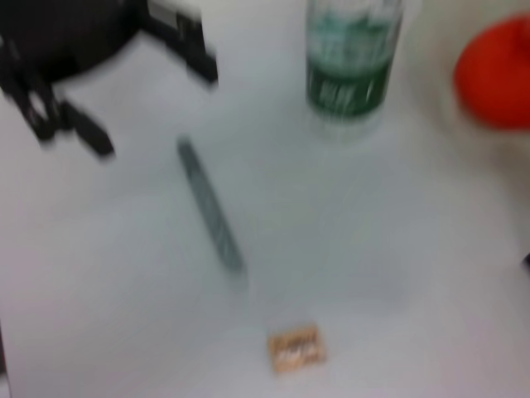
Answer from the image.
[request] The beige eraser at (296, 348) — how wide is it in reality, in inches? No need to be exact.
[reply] Just about 1 inch.
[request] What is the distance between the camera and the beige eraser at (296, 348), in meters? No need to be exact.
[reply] Close to 0.30 meters.
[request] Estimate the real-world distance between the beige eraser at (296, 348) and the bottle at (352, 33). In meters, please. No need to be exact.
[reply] It's about 0.19 meters.
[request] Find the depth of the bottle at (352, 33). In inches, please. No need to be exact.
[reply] Approximately 12 inches.
